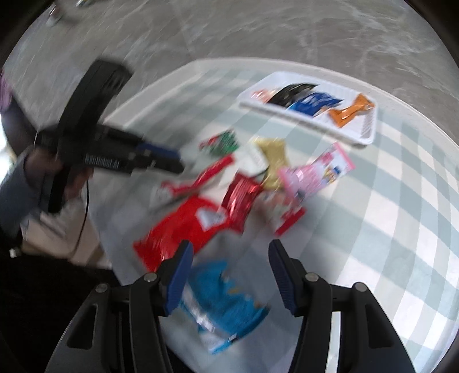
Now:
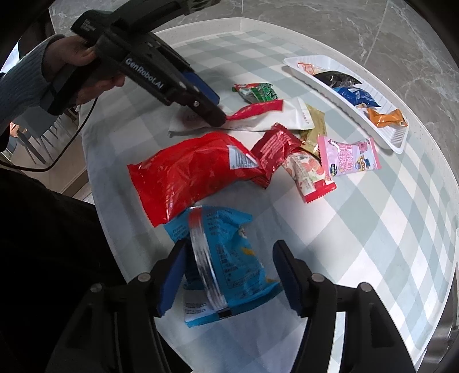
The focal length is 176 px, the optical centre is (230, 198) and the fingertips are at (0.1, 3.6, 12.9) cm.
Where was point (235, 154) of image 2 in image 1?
[204, 218]
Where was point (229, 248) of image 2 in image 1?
[217, 296]
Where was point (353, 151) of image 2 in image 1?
[316, 169]
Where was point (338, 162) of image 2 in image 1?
[303, 186]
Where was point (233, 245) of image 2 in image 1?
[220, 291]
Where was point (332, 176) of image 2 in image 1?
[299, 202]
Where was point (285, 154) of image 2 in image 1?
[250, 199]
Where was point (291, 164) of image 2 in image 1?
[258, 206]
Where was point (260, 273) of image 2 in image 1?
[247, 304]
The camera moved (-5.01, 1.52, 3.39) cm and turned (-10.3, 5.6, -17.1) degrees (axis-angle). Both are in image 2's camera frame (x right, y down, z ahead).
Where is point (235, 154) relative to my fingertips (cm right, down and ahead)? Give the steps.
Same point in image 1: (204, 218)
Lens distortion: small
With the camera's turn undone = (204, 218) rotated by (10.3, -5.6, 17.1) degrees = (186, 175)
Disparity in x = 186 − 235 = -49 px
Pixels from centre = 186 − 230 = -44 px
Depth = (focal length × move right − pixels from centre × move ahead) ÷ disparity = (176 × (-5.01) − (-44) × 3.39) ÷ (-49) = (-881.76 − (-149.16)) ÷ (-49) = -732.6 ÷ (-49) = 15.0 cm
Right of the camera = (x − centre x) × depth ÷ focal length = (235 − 230) × 15.0 ÷ 176 = 0.4 cm
Down from the camera = (y − centre y) × depth ÷ focal length = (154 − 198) × 15.0 ÷ 176 = -3.8 cm
Offset = (right, down, depth) − fingertips = (0.4, -3.8, 15.0) − (0.1, 3.6, 12.9) = (0.3, -7.4, 2.1) cm
Is that point where the fingertips would close? no
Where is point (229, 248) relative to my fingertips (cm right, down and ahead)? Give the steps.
Same point in image 1: (217, 296)
Lens distortion: too large to triangulate
Depth ≈ 11.7 cm
Right of the camera ≈ 0.0 cm
Down from the camera ≈ 3.5 cm
Offset = (right, down, depth) − fingertips = (0.0, 3.5, 11.7) − (0.1, 3.6, 12.9) = (-0.1, -0.1, -1.2) cm
Is that point where the fingertips would close? yes
